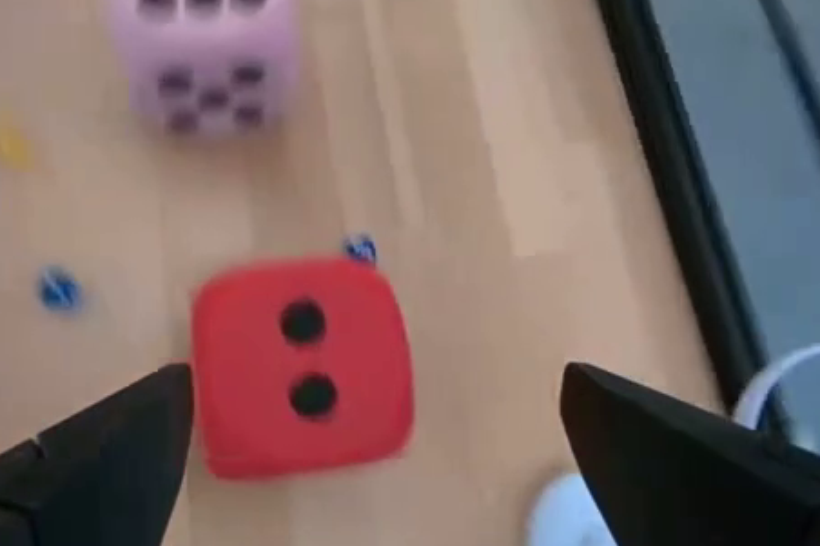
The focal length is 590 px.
* **the pink die located at column 205, row 17 lateral offset from the fingertips (centimeters; positive means left):** +6
* **the red die located at column 298, row 327 depth along approach from fingertips (centimeters):** 10
* **required lateral move for the red die located at column 298, row 327:** left
* **the pink die located at column 205, row 17 vertical displacement from TCP boresight, wrist camera (centimeters; use signs: + is up):** +8
* **fingertips to the pink die located at column 205, row 17 along approach axis (centimeters):** 17
